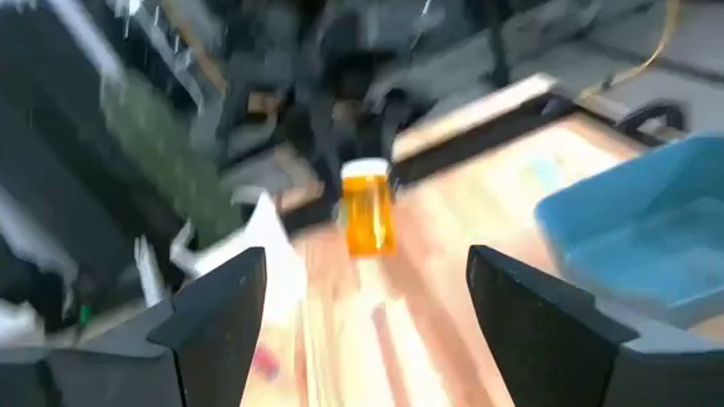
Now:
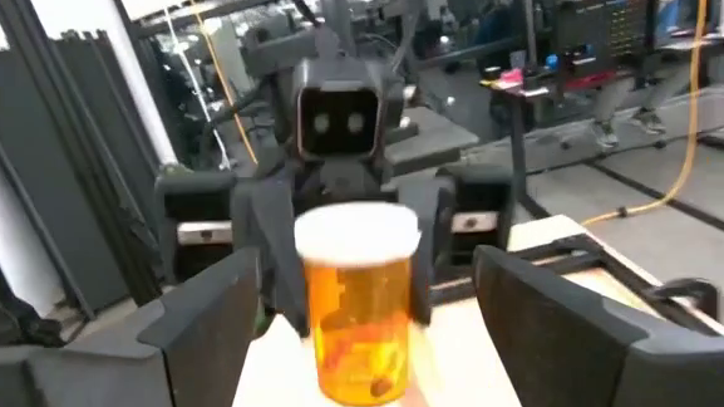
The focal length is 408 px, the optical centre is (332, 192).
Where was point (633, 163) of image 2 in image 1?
[616, 32]
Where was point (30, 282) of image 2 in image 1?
hidden
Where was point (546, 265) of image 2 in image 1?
[518, 127]
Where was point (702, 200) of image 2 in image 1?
[687, 55]
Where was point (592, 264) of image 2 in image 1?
[562, 115]
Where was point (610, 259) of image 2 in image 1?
[579, 106]
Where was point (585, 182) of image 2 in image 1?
[568, 62]
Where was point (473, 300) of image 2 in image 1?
[451, 174]
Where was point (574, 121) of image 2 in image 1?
out of view
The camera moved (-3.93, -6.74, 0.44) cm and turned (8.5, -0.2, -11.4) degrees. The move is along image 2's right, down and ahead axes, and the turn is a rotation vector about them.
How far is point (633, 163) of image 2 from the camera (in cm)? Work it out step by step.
Same point in image 1: (616, 32)
Lens distortion: small
Without the rotation = (616, 32) rotated by (-8.5, 0.2, 11.4) degrees = (627, 154)
Parallax in y = 154 - 163 = -9 px, too small to triangulate
Estimated depth ≈ 282.1 cm
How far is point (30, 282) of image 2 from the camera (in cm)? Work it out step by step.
Same point in image 1: hidden, so can't triangulate
Estimated depth ≈ 261.4 cm
